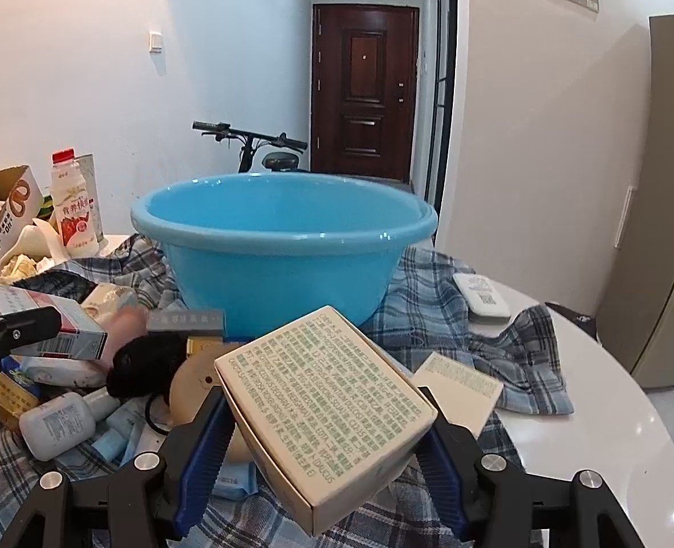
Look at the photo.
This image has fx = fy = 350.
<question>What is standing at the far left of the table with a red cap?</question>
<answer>It is a plastic drink bottle with a pink and white label.</answer>
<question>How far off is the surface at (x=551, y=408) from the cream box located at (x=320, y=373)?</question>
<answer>268 millimetres</answer>
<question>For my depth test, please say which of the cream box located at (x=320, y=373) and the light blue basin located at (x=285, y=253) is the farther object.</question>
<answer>the light blue basin</answer>
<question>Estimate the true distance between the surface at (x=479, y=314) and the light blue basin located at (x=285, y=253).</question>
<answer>252 millimetres</answer>
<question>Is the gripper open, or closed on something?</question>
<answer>Closed on a small box</answer>
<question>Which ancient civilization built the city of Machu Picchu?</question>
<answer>The Inca</answer>
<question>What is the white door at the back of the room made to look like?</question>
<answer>The door is dark reddish-brown, not white</answer>
